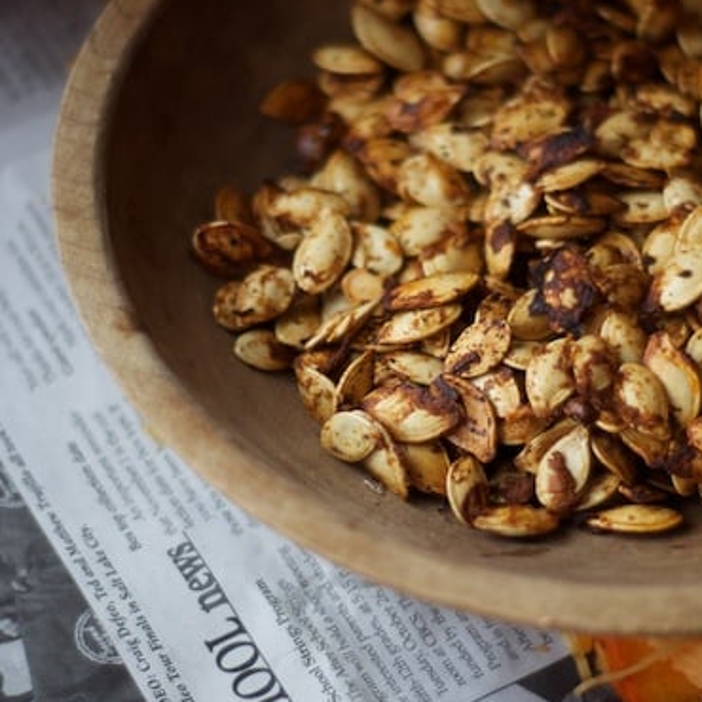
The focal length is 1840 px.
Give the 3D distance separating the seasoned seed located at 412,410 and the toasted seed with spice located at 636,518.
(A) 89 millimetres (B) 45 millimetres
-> B
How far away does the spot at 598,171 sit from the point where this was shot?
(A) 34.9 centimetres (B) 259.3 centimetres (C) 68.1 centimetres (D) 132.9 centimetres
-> A
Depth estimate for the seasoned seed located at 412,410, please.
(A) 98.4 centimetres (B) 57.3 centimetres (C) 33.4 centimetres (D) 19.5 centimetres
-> C
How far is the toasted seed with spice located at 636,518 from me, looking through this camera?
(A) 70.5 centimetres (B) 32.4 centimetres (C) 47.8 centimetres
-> B
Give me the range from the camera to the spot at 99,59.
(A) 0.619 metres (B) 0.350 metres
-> B
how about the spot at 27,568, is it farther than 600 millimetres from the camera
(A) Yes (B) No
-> B
